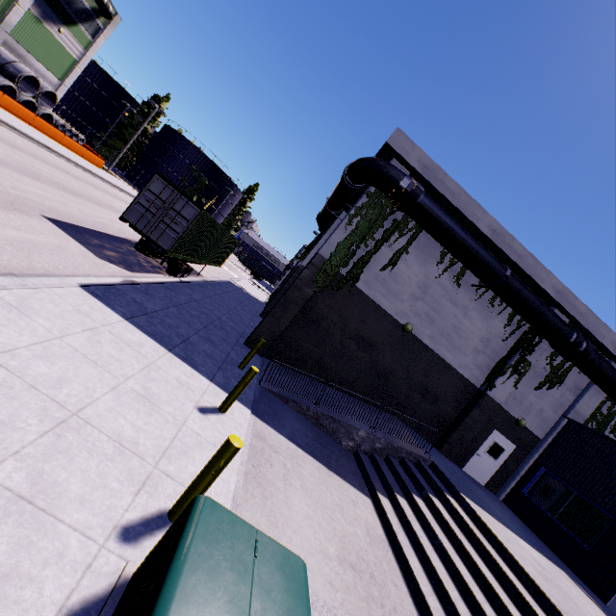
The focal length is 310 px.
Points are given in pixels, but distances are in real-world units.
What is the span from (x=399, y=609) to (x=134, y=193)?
44.5m

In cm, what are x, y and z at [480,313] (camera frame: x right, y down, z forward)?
(799, 24, 1425)

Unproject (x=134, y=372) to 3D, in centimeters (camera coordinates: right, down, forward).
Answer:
(-325, 120, 575)

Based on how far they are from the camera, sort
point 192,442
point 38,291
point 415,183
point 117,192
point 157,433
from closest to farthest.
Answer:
point 157,433, point 192,442, point 38,291, point 415,183, point 117,192

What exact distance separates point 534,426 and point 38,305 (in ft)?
62.5

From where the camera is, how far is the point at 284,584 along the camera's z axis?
102 inches

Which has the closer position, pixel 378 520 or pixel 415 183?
pixel 378 520

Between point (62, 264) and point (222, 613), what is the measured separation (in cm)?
914

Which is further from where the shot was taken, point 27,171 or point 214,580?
point 27,171

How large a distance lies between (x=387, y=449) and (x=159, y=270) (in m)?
12.7

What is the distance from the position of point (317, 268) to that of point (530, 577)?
1068 centimetres

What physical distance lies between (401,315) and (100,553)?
12.8 metres

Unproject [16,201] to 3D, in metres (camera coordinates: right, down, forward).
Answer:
(-9.26, -3.38, 9.80)

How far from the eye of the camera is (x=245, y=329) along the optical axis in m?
15.6

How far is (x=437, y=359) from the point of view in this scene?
1427 centimetres

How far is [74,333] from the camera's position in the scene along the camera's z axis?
5504 millimetres

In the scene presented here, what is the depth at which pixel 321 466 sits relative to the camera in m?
8.00

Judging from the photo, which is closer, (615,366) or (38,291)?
(38,291)

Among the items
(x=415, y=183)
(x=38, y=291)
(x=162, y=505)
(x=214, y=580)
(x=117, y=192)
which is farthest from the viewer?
(x=117, y=192)

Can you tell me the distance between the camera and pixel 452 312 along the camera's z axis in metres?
14.1

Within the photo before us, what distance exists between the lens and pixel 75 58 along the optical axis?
34312 mm

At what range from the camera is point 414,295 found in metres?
13.9

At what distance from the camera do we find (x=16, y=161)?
1403 centimetres
